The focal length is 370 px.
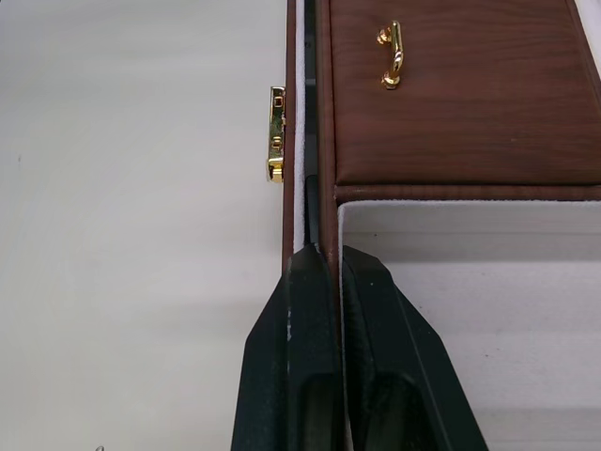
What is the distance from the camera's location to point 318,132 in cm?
10.3

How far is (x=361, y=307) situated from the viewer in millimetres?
67

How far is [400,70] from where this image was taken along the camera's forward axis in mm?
104

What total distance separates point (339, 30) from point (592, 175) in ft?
0.263

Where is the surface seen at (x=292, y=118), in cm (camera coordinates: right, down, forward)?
(-0.2, -3.3, 11.2)

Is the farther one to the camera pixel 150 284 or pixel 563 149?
pixel 150 284

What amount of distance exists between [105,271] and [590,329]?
0.624ft

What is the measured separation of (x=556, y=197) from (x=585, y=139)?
0.020 metres

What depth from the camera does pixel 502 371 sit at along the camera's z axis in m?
0.112

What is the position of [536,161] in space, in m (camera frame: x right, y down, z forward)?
(0.061, -0.017, 0.094)

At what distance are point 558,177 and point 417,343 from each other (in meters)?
0.064

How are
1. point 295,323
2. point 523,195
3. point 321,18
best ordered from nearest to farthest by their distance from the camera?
1. point 295,323
2. point 523,195
3. point 321,18

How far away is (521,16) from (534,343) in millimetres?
102

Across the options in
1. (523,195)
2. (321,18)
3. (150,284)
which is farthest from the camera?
(150,284)

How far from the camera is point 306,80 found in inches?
4.51

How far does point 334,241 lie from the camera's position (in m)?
0.083

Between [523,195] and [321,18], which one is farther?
[321,18]

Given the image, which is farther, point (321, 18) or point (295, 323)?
point (321, 18)

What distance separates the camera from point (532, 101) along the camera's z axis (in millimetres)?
101

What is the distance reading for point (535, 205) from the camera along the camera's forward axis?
95 mm

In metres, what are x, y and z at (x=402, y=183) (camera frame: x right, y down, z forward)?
(0.026, -0.011, 0.092)

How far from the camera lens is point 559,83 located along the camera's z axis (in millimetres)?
104
